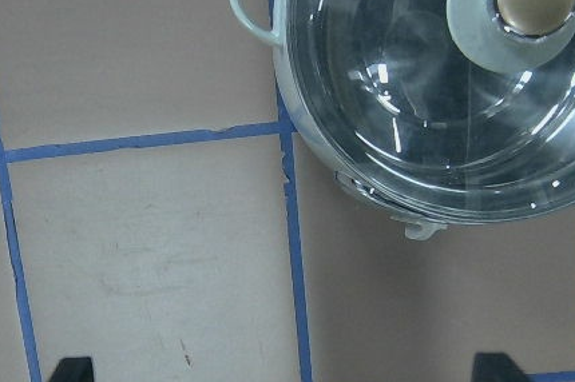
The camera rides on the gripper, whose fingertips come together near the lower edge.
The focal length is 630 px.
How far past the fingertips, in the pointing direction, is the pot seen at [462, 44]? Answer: 0.197 m
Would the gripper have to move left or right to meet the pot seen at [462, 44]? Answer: right
